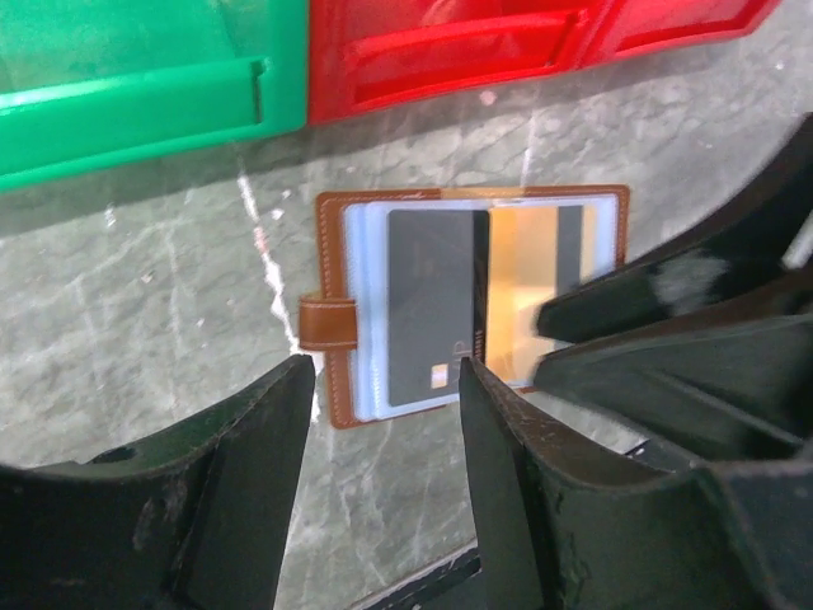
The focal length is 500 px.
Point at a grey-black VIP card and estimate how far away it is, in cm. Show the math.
Pixel: (436, 266)
Opposite edges: (438, 210), (438, 397)
Span in the image = 397 - 210 = 187 px
Real span ~ 8.5 cm
Distance = focal length * real span / span in the image = 500 * 8.5 / 187 = 22.7 cm
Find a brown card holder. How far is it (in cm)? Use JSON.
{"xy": [325, 310], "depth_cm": 19.9}
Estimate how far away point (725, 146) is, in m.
0.304
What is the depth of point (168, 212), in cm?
18.3
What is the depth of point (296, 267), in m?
0.206
